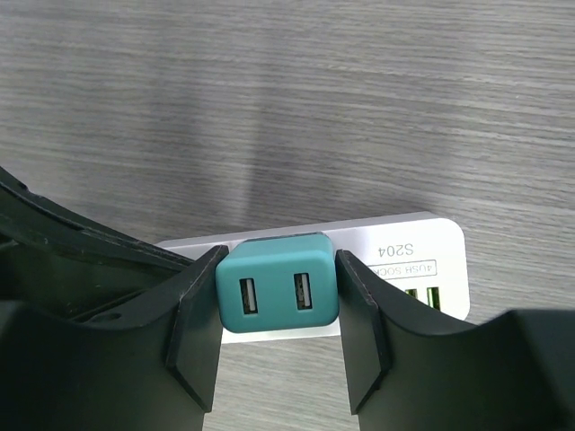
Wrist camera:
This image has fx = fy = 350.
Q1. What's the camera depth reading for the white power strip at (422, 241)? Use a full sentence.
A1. The estimated depth of the white power strip at (422, 241) from the camera is 0.151 m.

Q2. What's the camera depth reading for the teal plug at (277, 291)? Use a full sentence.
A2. The estimated depth of the teal plug at (277, 291) from the camera is 0.113 m.

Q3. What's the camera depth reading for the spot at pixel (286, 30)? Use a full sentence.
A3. The estimated depth of the spot at pixel (286, 30) from the camera is 0.180 m.

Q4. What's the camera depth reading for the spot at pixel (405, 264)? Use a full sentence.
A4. The estimated depth of the spot at pixel (405, 264) from the camera is 0.152 m.

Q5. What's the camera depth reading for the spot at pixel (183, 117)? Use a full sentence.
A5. The estimated depth of the spot at pixel (183, 117) from the camera is 0.190 m.

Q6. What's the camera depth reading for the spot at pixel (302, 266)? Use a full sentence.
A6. The estimated depth of the spot at pixel (302, 266) from the camera is 0.112 m.

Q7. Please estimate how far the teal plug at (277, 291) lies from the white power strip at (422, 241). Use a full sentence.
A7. The distance from the teal plug at (277, 291) to the white power strip at (422, 241) is 0.073 m.

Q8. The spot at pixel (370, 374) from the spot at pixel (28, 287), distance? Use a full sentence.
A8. Taking depth into account, the spot at pixel (370, 374) and the spot at pixel (28, 287) are 0.097 m apart.

